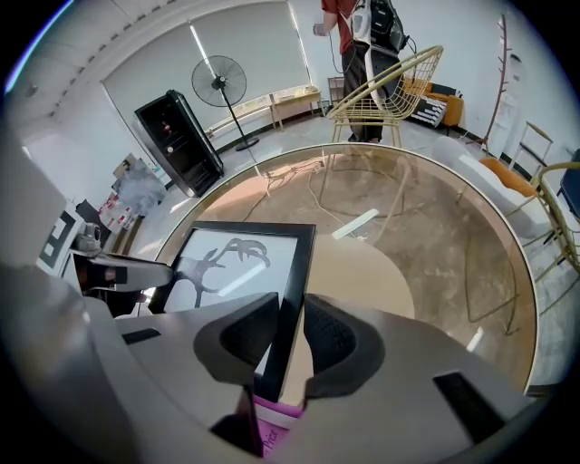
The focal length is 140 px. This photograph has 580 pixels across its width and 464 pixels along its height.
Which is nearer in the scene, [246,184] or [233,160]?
[246,184]

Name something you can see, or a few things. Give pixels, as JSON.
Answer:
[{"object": "gold wire chair", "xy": [386, 91]}, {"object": "beige round mat", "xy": [362, 272]}, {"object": "pink book", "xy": [272, 425]}]

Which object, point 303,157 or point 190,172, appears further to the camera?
point 190,172

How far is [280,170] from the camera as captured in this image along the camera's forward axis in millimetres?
287

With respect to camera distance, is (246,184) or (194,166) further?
(194,166)

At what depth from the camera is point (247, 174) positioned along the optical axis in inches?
10.94

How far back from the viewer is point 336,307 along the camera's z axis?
8.1 cm

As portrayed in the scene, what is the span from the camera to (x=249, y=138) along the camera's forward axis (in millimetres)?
2219

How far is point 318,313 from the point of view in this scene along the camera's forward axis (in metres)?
0.082

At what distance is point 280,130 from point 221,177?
1328 mm

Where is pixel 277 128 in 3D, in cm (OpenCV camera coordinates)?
(-27.2, -181.1, 217.8)

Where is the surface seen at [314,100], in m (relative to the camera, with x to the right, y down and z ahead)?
(0.344, -2.056, 1.728)

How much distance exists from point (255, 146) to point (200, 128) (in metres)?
0.790

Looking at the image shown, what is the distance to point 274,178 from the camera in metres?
0.288

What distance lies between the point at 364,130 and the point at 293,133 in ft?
3.882

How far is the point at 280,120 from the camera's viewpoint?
6.054ft

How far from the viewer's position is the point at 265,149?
1617 millimetres

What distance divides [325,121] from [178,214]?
238.3 centimetres
